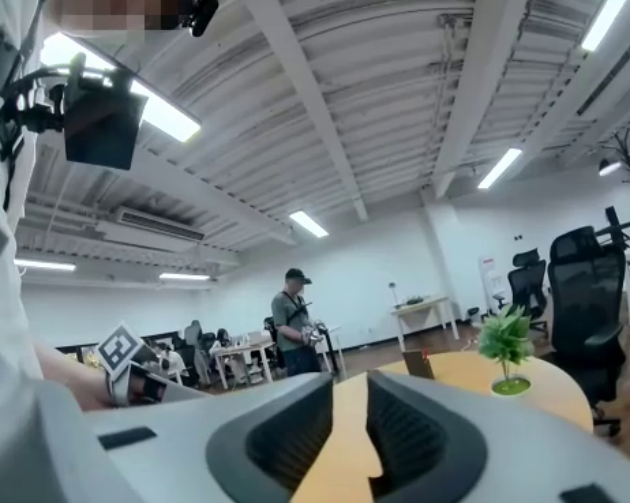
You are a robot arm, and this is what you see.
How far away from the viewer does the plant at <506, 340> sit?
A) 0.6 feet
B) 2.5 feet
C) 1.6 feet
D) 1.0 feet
D)
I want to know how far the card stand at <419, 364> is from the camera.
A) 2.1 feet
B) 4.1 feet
A)
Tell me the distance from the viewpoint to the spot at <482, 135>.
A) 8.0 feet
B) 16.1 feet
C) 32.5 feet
A)
